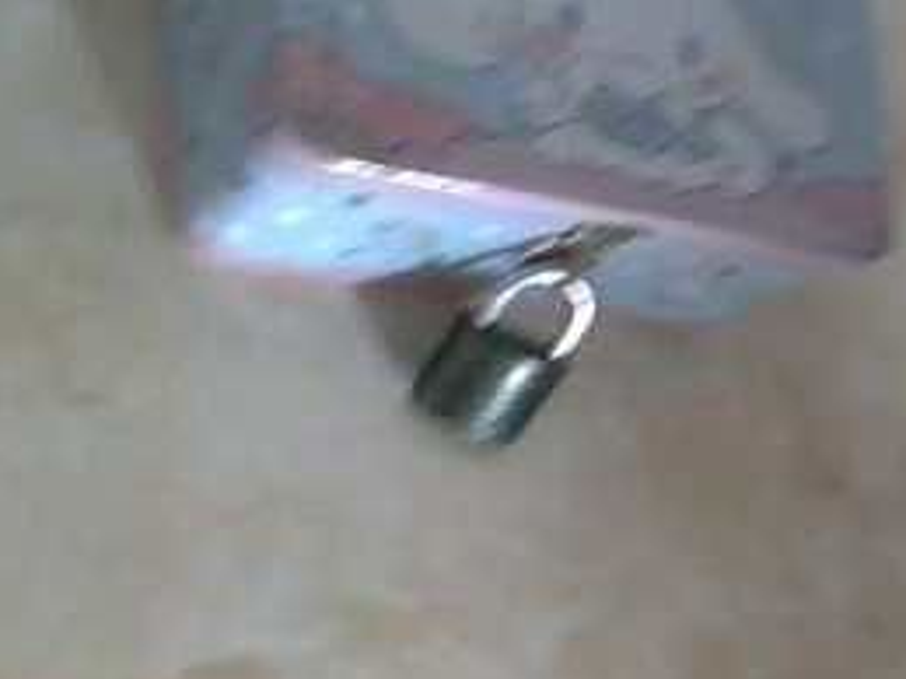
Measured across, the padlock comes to 1 inch.
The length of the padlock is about 2 inches.
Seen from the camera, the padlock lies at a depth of 14 inches.
